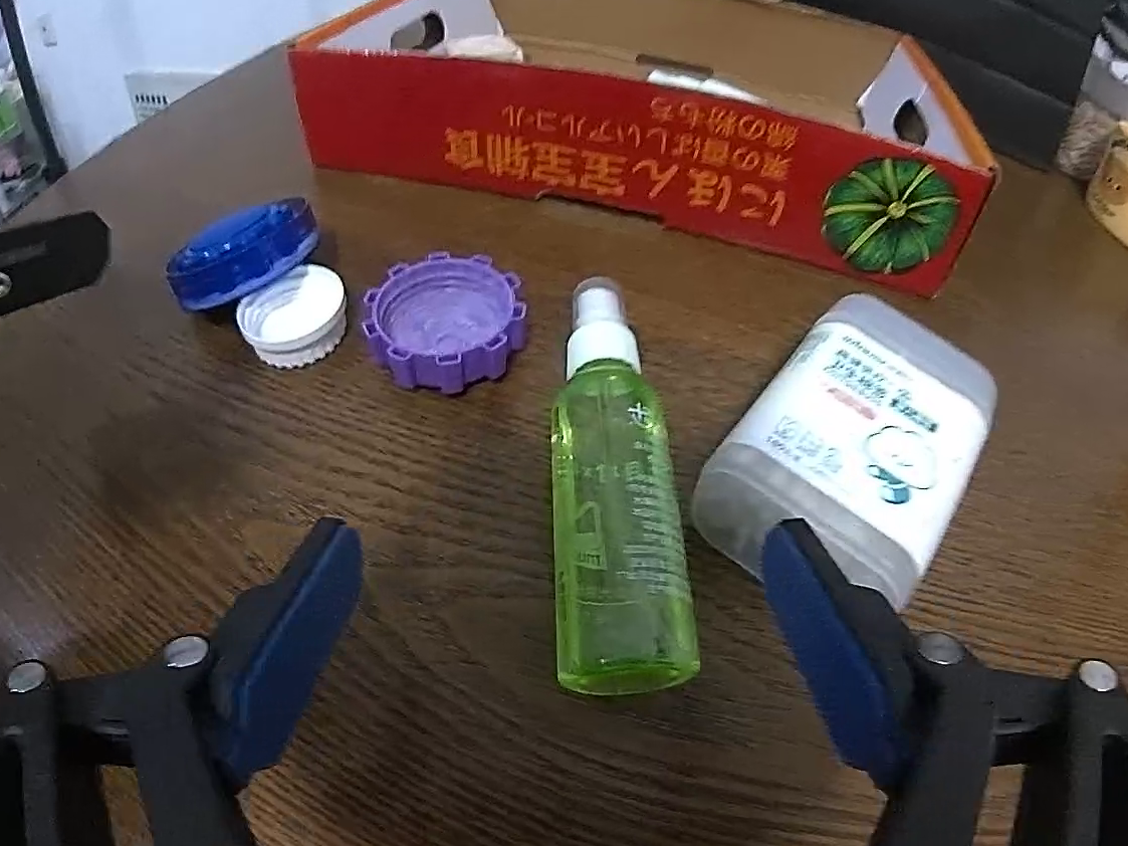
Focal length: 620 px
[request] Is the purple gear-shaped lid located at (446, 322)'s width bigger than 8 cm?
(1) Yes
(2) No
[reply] 2
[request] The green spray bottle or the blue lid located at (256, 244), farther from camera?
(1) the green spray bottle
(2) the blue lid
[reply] 2
